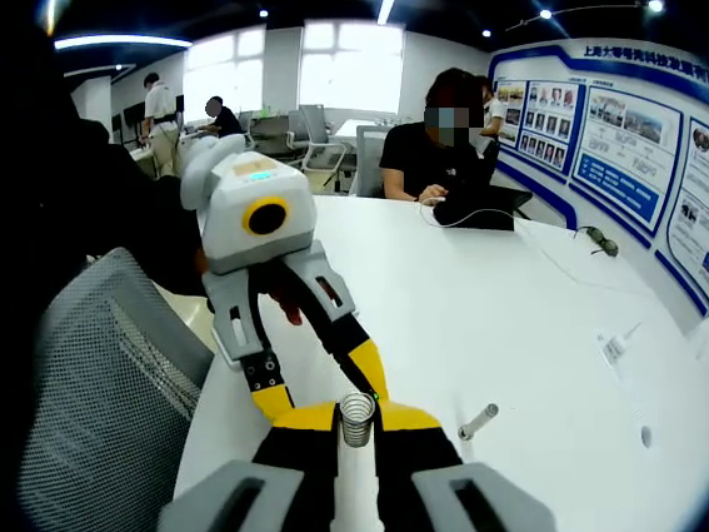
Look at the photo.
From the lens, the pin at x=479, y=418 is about 17.7 cm away.
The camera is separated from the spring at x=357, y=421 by 10.5 cm.
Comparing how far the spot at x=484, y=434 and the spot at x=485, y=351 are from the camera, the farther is the spot at x=485, y=351.
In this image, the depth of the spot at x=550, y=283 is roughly 41.9 cm.
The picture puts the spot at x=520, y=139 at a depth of 275.2 cm.
